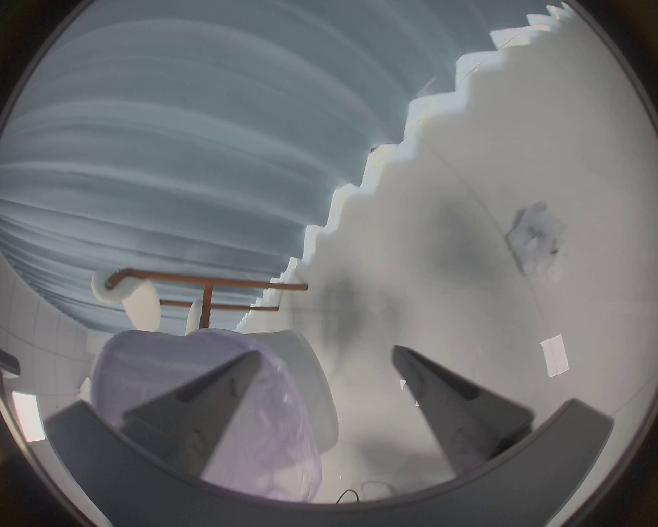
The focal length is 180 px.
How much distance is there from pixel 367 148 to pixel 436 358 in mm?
550

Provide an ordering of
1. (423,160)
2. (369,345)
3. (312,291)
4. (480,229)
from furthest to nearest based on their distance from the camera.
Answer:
(312,291)
(369,345)
(423,160)
(480,229)

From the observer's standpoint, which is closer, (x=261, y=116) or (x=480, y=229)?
(x=480, y=229)

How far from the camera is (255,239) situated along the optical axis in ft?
2.046

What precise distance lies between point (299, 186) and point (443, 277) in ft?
1.580

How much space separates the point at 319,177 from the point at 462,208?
446 mm

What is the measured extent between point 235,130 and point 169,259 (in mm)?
623

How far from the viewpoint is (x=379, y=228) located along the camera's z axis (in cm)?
45.4

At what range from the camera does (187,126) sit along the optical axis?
0.289m

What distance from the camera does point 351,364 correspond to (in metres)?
0.470

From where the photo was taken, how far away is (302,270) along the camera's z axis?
0.794 m

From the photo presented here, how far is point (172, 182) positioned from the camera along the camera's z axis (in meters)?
0.354

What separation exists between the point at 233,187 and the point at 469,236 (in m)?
0.576

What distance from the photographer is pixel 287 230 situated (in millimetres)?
693

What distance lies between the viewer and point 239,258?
734 millimetres

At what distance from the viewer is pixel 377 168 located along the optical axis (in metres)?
0.475

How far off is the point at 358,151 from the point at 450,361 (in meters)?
0.547

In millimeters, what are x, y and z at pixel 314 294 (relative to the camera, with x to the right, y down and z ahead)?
(-52, 122, 690)

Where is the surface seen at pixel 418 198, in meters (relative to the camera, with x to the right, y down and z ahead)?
(0.205, -0.147, 0.358)

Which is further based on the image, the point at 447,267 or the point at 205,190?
the point at 205,190

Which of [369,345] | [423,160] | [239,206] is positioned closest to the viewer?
[423,160]

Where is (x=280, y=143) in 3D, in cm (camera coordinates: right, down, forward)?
(-10.9, -27.7, 35.4)

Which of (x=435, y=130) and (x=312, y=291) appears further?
(x=312, y=291)
